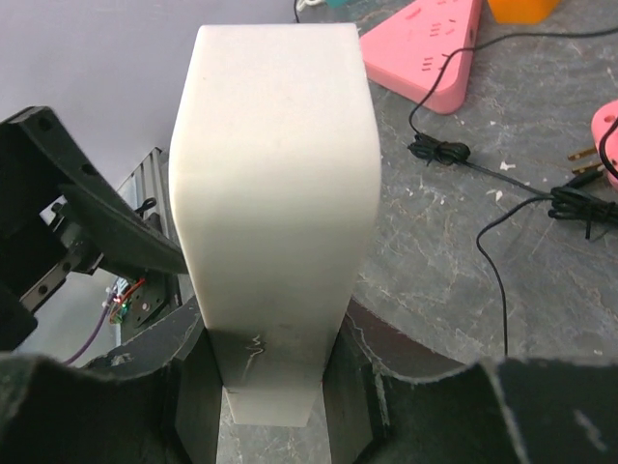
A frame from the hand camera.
<question>Roughly how much farther back than the point at column 277, row 228 is the point at column 490, row 244?
Options: 39.9 cm | 23.8 cm | 14.2 cm | 66.7 cm</question>
<answer>23.8 cm</answer>
<question>For this image, is the point at column 431, row 154 less than 80 cm away from the camera?
Options: No | Yes</question>
<answer>Yes</answer>
<question>Find the depth of the point at column 255, row 244.
Options: 6.7 cm | 11.1 cm</question>
<answer>6.7 cm</answer>
<question>Along the viewing direction, how far away is the point at column 578, row 53?
Options: 19.6 cm | 55.2 cm | 32.9 cm</question>
<answer>32.9 cm</answer>
<question>Out of the point at column 270, row 322 and the point at column 187, row 174, which one is the farther away?
Options: the point at column 187, row 174 | the point at column 270, row 322</question>
<answer>the point at column 270, row 322</answer>
<question>how far is the point at column 270, row 322 from the point at column 490, row 244 in real life
Options: 13.6 cm | 25.2 cm</question>
<answer>25.2 cm</answer>
